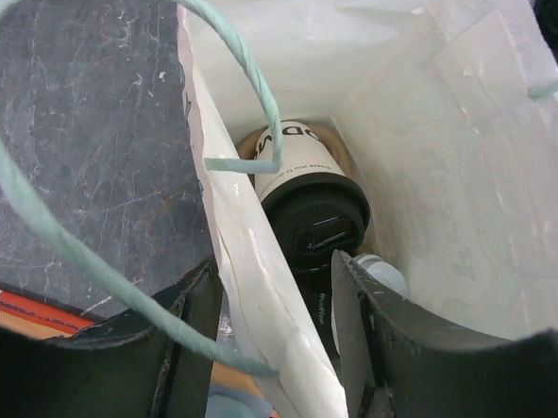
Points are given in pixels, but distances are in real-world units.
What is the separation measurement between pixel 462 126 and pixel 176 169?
0.890 feet

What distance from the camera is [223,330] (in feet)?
1.207

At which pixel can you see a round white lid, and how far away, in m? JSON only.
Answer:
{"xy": [381, 270], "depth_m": 0.264}

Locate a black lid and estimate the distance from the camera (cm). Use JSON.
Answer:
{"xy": [309, 205], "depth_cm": 24.6}

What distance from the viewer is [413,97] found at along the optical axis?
222mm

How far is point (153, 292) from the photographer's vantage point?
365mm

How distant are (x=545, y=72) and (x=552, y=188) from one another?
0.051m

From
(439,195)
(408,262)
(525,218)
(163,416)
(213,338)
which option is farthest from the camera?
(408,262)

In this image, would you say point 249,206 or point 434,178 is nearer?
point 249,206

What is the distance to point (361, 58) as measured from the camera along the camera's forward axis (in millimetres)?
228

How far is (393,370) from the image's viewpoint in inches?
2.72

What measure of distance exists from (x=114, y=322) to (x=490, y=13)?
196 mm

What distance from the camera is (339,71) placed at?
0.789ft

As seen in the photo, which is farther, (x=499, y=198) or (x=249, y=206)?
(x=499, y=198)

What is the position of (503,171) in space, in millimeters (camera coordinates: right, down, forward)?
(115, -19, 187)

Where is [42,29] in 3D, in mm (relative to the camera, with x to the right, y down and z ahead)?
(-241, -183, 379)

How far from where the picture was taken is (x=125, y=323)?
0.081 metres

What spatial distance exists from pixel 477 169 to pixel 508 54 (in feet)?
0.199

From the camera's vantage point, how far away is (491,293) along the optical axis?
0.207 m
